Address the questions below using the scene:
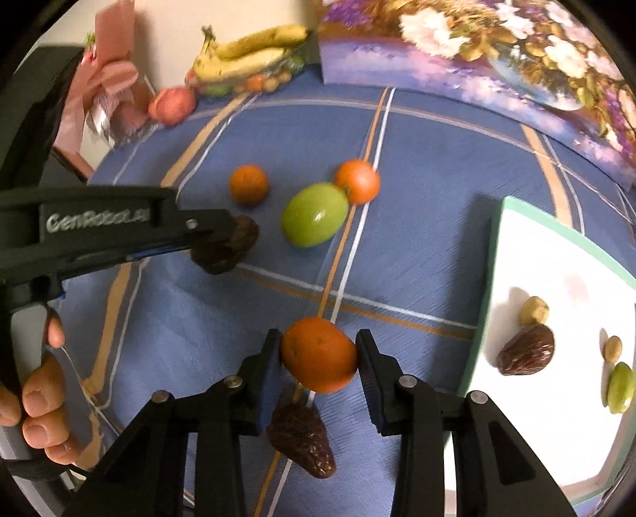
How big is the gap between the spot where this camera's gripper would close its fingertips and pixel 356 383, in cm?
4.2

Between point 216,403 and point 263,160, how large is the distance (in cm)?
22.3

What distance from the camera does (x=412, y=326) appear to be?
14.8 cm

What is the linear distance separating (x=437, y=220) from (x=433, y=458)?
16.7 cm

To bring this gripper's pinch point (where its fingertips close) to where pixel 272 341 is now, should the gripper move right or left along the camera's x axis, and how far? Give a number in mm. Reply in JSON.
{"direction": "left", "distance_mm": 20}

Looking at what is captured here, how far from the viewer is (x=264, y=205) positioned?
202mm

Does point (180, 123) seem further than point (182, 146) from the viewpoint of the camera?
Yes

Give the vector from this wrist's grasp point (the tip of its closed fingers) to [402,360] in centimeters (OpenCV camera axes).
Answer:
(5.3, 1.9, 1.2)

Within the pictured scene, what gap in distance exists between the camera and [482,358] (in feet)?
0.420

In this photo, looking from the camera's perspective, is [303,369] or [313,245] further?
[313,245]

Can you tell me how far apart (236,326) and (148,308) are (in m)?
0.102

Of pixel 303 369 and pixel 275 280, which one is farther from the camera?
pixel 275 280

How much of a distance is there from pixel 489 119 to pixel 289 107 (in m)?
0.261

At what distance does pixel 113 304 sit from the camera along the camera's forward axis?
7.84 inches

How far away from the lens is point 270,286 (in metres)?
0.175

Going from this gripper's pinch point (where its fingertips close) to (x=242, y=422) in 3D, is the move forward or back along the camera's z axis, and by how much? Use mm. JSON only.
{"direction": "back", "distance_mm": 69}

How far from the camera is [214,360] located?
0.161 m

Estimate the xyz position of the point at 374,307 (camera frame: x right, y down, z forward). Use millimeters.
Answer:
(38, 23, 157)

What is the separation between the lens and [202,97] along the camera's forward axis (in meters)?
0.335

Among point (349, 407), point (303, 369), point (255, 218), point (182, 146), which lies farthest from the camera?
point (182, 146)

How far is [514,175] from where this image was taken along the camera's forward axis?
16.7 centimetres

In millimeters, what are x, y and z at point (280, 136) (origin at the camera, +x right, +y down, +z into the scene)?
(-40, -148, 233)

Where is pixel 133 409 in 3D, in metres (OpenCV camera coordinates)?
(-0.172, 0.129, 0.153)

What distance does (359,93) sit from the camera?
0.250 m

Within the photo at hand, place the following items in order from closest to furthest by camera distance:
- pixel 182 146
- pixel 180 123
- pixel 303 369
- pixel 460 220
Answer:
1. pixel 303 369
2. pixel 460 220
3. pixel 182 146
4. pixel 180 123

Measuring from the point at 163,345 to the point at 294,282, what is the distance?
12.7 centimetres

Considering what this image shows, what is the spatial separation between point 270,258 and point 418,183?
136mm
